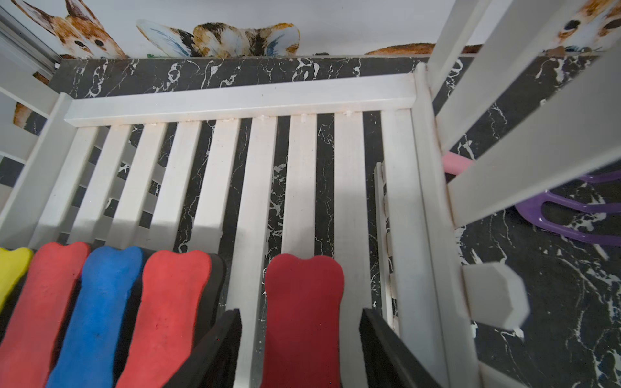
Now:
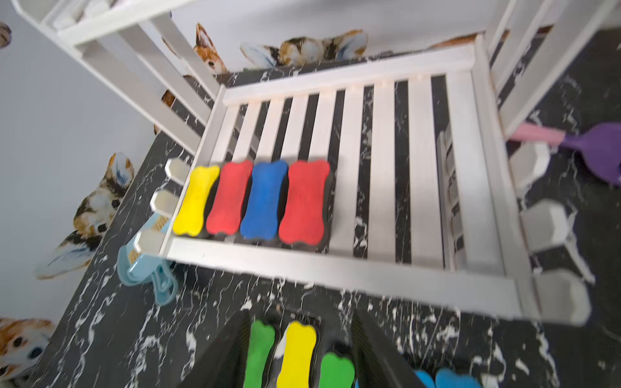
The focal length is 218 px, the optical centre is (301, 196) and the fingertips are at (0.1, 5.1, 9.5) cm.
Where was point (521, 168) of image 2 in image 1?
[481, 288]
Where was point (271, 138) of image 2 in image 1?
[141, 185]
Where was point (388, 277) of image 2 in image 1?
out of view
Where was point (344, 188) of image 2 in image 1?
[240, 287]
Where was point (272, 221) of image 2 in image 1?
[105, 377]
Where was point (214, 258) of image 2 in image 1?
out of view
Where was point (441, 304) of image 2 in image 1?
out of view
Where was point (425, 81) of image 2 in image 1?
[355, 119]
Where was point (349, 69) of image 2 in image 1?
[257, 90]
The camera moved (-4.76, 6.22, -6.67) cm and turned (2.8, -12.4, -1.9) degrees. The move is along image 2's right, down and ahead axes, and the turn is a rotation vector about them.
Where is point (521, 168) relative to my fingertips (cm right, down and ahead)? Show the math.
In image 1: (481, 288)
Lens distortion: small
Without the rotation = (481, 288) rotated by (-2.8, 12.4, 1.9) degrees = (582, 335)
Parallax in y = 335 − 168 = 167 px
Pixels from centre = 335 − 196 = 139 px
Depth = (focal length × move down − pixels from centre × move ahead) ÷ parallax = (218 × 6.22 − 139 × (-6.67)) ÷ 167 = (1355.96 − (-927.13)) ÷ 167 = 2283.09 ÷ 167 = 13.7 cm
Right of the camera ≈ 14.0 cm
Down from the camera ≈ -1.7 cm
Offset = (right, down, depth) − fingertips = (14.0, -1.7, 13.7) − (0.1, 5.1, 9.5) = (13.9, -6.8, 4.2) cm
Between the fingers? no
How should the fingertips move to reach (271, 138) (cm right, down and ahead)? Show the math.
In image 1: (141, 185)
Lens distortion: small
Without the rotation = (141, 185) rotated by (-2.8, 12.4, 1.9) degrees = (205, 192)
Parallax in x = 205 − 271 = -66 px
Pixels from centre = 205 − 301 = -96 px
Depth = (focal length × move right − pixels from centre × move ahead) ÷ parallax = (218 × (-4.76) − (-96) × (-6.67)) ÷ (-66) = (-1037.68 − 640.32) ÷ (-66) = -1678 ÷ (-66) = 25.4 cm
Right of the camera ≈ -3.5 cm
Down from the camera ≈ -6.4 cm
Offset = (right, down, depth) − fingertips = (-3.5, -6.4, 25.4) − (0.1, 5.1, 9.5) = (-3.6, -11.5, 15.9) cm
Between the fingers? no
